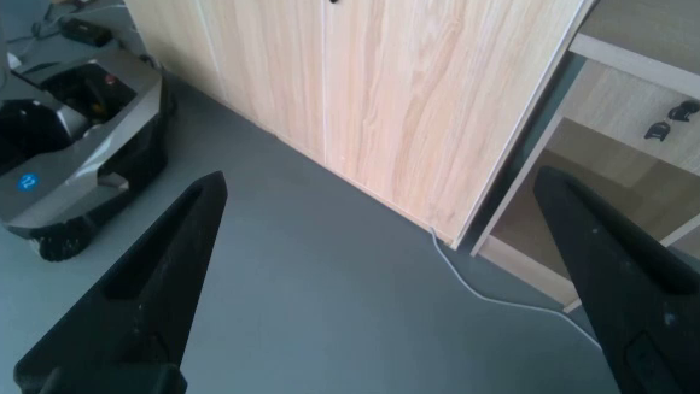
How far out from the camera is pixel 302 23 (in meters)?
0.84

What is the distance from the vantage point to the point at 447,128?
0.80 metres

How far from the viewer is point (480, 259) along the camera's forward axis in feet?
3.62

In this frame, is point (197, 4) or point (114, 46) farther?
point (114, 46)

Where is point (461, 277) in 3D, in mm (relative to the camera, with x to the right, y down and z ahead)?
(296, 216, 1070)

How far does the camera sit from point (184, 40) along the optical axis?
1.16 meters

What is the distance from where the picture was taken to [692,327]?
7.4cm

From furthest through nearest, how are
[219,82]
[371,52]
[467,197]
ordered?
1. [219,82]
2. [467,197]
3. [371,52]

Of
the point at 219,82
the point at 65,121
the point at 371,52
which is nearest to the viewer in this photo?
the point at 371,52

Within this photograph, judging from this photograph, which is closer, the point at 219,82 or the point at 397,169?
the point at 397,169

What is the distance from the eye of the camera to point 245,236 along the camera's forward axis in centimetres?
108.7

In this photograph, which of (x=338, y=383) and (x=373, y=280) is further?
(x=373, y=280)

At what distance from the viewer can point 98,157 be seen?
0.98 metres

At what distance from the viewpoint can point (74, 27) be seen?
4.827 feet

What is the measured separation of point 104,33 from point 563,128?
1.57 meters

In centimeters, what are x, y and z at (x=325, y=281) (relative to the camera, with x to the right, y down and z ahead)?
(-6.5, 21.9, 103.4)

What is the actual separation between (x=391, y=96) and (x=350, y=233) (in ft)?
1.41

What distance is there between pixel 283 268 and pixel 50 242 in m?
0.57

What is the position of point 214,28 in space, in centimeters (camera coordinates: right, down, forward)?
(-35.4, -44.0, 103.3)

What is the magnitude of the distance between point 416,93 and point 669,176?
0.54 meters

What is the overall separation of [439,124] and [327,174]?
491 mm

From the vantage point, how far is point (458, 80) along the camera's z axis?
0.72 metres

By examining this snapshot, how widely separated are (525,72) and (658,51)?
165 mm
